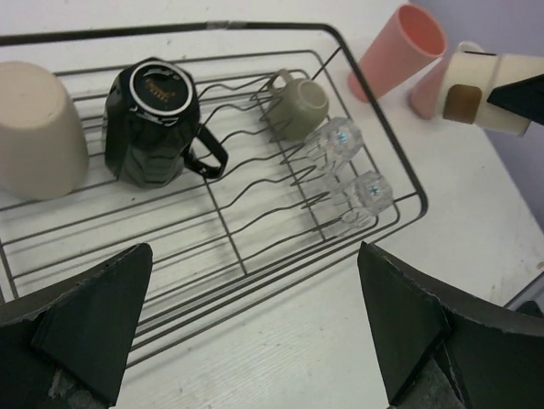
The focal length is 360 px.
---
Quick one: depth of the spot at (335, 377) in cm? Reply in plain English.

About 39.7 centimeters.

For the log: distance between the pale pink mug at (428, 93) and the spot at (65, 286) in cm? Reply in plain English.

That's roughly 60.5 centimeters.

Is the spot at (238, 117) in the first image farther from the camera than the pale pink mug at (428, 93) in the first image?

no

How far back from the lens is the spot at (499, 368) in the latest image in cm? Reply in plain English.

The spot at (499, 368) in the latest image sits about 5.3 centimeters away.

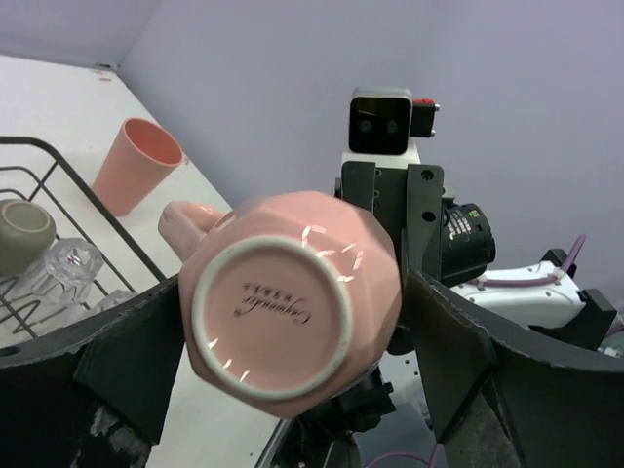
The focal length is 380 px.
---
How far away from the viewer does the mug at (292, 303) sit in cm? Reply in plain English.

That's 12.0 centimeters.

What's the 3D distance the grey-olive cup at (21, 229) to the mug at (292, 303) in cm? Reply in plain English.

They're about 36.2 centimeters apart.

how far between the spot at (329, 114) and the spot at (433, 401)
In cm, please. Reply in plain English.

About 68.0 centimeters apart.

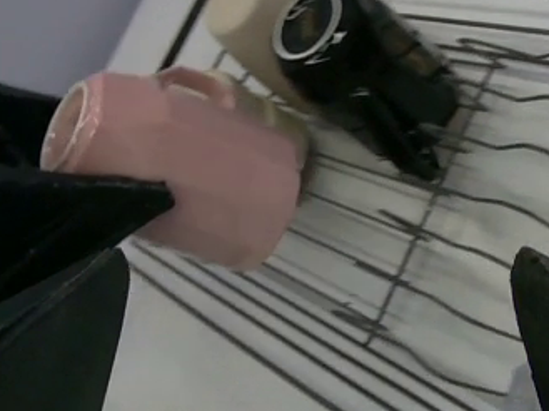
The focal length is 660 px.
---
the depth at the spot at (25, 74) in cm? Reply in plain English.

The depth is 77.4 centimeters.

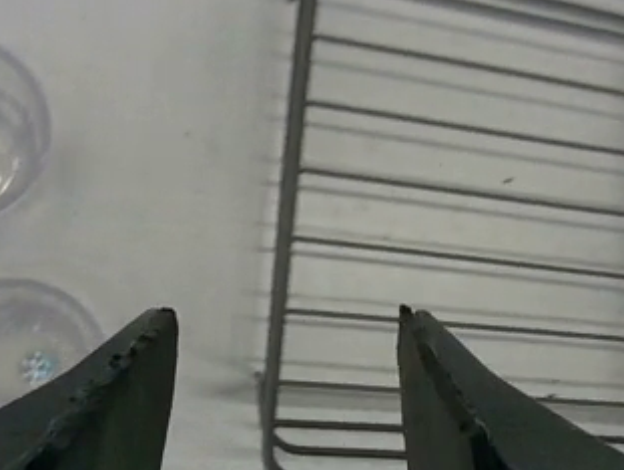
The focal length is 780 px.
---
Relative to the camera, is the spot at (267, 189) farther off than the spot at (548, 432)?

yes

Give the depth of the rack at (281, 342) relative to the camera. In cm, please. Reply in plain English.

It's roughly 33.7 centimeters from the lens.

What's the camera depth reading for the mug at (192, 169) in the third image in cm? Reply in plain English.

The depth is 29.7 centimeters.

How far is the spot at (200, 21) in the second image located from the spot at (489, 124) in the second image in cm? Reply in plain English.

Approximately 59.1 centimeters.

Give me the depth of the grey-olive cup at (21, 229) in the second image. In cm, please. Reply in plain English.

It's 35.6 centimeters away.

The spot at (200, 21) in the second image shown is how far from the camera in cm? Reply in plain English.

Somewhere near 75.1 centimeters.

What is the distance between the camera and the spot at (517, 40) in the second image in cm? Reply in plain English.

That's 61.3 centimeters.

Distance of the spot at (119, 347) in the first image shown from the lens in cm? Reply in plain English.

Its depth is about 12.1 centimeters.

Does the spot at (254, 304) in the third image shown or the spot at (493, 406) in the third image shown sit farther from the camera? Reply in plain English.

The spot at (254, 304) in the third image shown, it's more distant.

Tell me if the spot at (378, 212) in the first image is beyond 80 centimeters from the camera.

no

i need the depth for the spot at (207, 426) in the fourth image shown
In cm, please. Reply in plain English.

Roughly 33.5 centimeters from the viewpoint.

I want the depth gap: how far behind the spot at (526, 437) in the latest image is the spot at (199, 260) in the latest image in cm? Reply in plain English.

I'd say 25.8 centimeters.

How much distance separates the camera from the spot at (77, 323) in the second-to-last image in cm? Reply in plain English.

I'd estimate 12.1 centimeters.

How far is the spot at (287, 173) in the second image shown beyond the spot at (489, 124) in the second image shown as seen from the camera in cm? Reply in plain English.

The spot at (287, 173) in the second image shown is farther by 12.7 centimeters.

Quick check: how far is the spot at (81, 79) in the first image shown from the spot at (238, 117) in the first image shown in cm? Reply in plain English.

Roughly 18.4 centimeters.

